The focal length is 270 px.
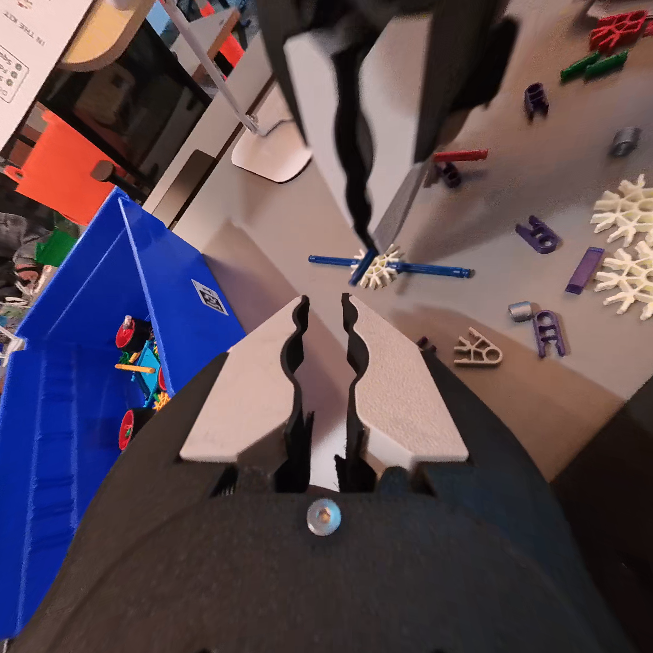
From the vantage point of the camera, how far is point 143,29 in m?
0.917

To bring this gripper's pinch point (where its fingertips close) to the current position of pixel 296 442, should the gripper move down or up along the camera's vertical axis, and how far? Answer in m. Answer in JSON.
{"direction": "down", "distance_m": 0.094}

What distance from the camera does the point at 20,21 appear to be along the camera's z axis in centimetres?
19.1

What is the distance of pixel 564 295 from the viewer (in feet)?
0.466

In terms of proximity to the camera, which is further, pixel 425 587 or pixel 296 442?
pixel 296 442

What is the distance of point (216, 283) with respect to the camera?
0.306 m

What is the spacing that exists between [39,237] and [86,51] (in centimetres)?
231.2

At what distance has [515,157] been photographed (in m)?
0.178

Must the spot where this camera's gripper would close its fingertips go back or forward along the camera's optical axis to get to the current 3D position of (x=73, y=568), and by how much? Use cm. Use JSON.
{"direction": "back", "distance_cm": 10.5}

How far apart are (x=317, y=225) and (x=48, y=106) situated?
1.138 m

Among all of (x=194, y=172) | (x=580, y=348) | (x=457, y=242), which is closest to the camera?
(x=580, y=348)

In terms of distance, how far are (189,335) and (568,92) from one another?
28.3cm

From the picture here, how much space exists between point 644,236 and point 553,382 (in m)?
0.083

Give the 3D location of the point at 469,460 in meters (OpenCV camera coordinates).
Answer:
(0.032, 0.030, 0.062)

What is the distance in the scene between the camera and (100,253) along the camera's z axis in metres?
0.305

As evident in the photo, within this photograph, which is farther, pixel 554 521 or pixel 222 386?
pixel 222 386

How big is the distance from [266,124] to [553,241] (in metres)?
0.356

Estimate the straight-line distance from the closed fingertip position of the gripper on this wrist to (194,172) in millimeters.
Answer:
434

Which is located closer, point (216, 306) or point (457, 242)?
point (457, 242)

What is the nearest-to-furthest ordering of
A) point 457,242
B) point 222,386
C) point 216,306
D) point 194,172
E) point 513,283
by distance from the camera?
point 222,386 < point 513,283 < point 457,242 < point 216,306 < point 194,172

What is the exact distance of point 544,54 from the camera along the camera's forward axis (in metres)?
0.189

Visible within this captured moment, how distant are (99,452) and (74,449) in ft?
0.068

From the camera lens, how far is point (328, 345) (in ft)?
0.687

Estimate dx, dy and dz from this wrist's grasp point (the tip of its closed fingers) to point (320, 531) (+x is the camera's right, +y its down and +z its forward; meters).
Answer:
(-0.001, 0.054, -0.100)

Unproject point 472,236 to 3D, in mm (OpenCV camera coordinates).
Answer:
(94, -58, 177)

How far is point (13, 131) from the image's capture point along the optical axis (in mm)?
204

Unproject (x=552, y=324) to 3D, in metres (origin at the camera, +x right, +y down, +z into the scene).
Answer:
(0.112, -0.001, 0.137)
